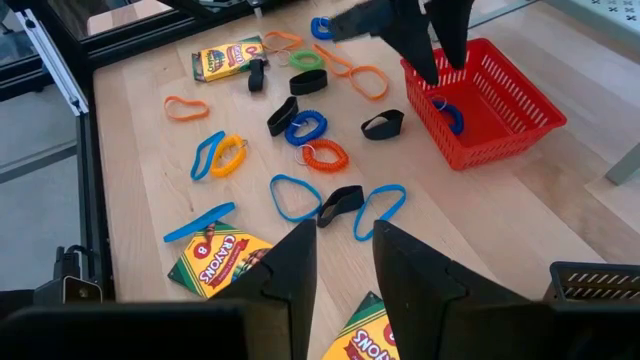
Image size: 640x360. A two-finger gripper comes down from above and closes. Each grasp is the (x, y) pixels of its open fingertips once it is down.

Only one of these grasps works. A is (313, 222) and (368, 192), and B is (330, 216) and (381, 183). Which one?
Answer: A

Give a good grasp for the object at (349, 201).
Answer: [[330, 191], [351, 221]]

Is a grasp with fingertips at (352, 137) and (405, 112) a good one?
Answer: No

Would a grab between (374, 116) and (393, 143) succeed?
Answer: Yes

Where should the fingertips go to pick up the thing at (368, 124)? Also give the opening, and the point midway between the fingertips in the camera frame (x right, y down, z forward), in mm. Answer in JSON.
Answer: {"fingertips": [[378, 111], [394, 146]], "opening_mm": 61, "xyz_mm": [83, -62, 398]}

